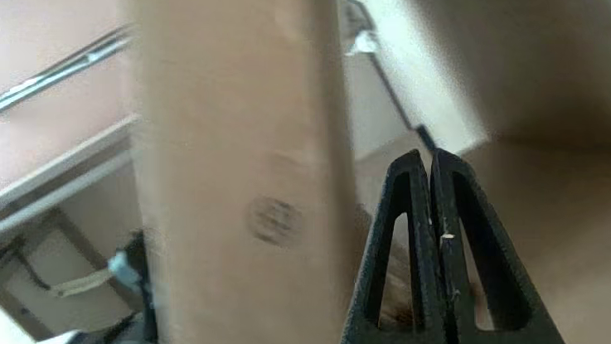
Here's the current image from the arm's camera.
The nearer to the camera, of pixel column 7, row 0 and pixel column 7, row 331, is pixel column 7, row 331.
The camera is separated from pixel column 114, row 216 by 121 cm.
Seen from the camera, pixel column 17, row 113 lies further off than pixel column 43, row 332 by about 20 cm.
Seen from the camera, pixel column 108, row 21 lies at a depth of 108 cm.
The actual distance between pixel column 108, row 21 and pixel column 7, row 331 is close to 57 cm.
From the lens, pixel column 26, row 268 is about 101 cm away.
